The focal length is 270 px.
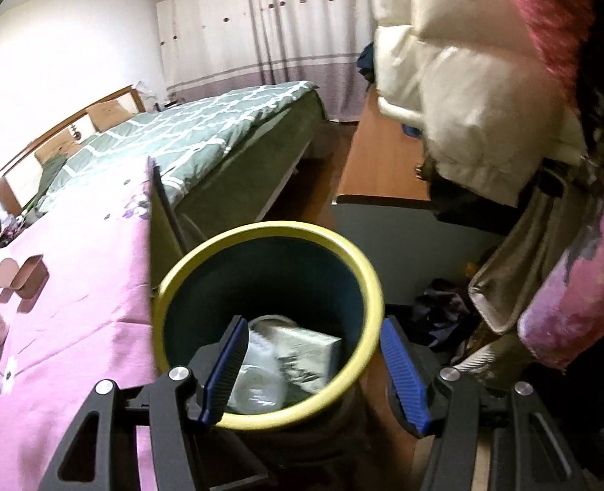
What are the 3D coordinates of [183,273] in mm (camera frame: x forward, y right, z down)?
(291, -138, 32)

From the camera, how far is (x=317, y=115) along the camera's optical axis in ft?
6.154

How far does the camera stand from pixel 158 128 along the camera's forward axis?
5.367 ft

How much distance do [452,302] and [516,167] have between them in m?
0.543

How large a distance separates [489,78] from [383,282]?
0.635 metres

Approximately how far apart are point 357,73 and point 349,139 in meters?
0.752

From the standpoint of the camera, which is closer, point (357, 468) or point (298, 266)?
point (298, 266)

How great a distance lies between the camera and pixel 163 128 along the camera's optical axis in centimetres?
156.1

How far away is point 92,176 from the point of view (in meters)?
1.185

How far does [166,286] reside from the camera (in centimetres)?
27.0

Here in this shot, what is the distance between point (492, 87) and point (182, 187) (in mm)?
806

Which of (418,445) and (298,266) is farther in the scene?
(418,445)

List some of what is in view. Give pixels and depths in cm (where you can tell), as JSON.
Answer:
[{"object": "pale box", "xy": [308, 353], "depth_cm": 31.3}, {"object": "pink-covered table", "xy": [76, 283]}, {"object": "floor", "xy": [384, 404]}]

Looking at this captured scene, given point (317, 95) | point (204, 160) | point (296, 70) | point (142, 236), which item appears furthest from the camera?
point (296, 70)

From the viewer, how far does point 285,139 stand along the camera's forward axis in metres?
1.386

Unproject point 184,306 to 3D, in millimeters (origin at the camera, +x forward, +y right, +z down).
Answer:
(287, -138, 69)

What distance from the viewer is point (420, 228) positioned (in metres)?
0.564

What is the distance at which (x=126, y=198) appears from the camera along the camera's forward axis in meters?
0.342
